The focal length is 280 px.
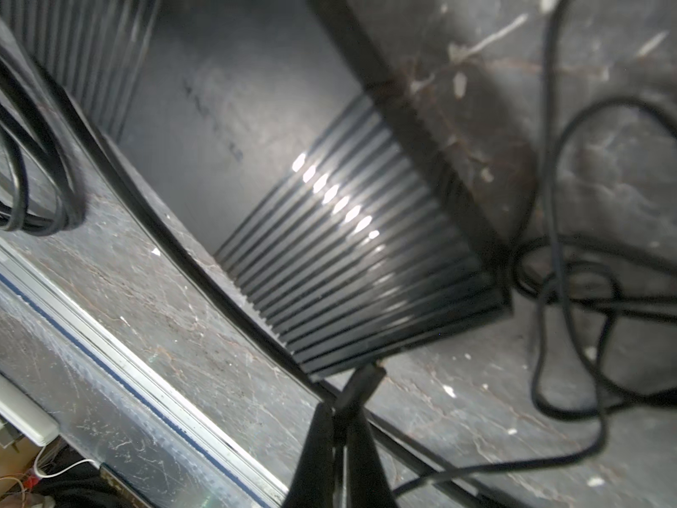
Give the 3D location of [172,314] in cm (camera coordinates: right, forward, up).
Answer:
(-9.8, 17.0, -3.3)

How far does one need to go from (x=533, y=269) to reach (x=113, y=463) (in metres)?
0.667

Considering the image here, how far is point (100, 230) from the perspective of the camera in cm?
15.8

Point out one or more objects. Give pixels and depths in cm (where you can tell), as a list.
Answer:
- thin black cable (568, 286)
- switch (348, 246)
- black plug (361, 380): 8.5 cm

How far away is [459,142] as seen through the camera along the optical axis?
0.071 m

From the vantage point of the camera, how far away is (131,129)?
3.00 inches

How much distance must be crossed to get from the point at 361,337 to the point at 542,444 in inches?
3.47

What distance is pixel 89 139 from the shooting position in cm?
12.0

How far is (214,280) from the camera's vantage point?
0.452 feet

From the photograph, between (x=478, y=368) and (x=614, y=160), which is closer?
(x=614, y=160)

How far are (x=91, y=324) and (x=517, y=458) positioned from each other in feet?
0.959

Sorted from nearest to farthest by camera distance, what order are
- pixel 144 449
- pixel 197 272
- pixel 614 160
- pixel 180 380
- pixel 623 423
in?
pixel 614 160, pixel 623 423, pixel 197 272, pixel 180 380, pixel 144 449

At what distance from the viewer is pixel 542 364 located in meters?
0.090

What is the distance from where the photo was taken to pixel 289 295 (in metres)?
0.078

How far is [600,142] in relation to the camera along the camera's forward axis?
6.0cm

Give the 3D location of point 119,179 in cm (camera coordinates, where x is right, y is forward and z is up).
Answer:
(-9.6, 12.7, 3.1)
